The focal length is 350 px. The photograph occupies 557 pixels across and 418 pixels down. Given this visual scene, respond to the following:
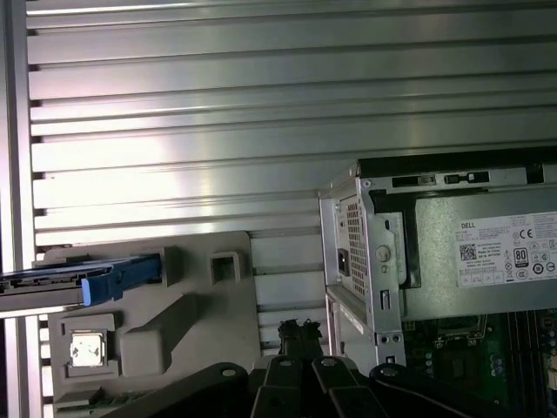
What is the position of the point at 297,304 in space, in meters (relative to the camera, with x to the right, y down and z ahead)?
(0.020, 0.097, 0.367)

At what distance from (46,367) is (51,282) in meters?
0.214

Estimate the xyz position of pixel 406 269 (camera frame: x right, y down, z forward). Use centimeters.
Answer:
(7.6, 3.3, 20.2)

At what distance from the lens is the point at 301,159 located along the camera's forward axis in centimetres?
37.3

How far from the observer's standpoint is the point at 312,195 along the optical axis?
1.221 ft

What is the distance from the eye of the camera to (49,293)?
212 millimetres

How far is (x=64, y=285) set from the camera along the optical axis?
0.212 m

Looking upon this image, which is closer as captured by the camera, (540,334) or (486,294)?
(486,294)

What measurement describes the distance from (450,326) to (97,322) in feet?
1.170

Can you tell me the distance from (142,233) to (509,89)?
0.436 m

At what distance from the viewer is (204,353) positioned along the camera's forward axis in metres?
0.358

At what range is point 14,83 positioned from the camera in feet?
1.215

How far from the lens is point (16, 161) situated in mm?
368

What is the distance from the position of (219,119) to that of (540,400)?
0.444 meters

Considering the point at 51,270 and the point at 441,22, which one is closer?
the point at 51,270

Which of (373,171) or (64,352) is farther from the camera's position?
(64,352)

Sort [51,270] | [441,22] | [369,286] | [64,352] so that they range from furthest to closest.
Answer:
1. [441,22]
2. [64,352]
3. [51,270]
4. [369,286]

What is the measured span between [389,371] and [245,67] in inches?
13.68

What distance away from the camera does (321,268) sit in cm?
36.9

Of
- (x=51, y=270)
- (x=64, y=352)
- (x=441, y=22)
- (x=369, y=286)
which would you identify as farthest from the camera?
(x=441, y=22)

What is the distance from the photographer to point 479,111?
380mm

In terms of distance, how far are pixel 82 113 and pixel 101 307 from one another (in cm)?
20.9

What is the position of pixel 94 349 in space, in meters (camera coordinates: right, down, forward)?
(-0.184, 0.136, 0.341)
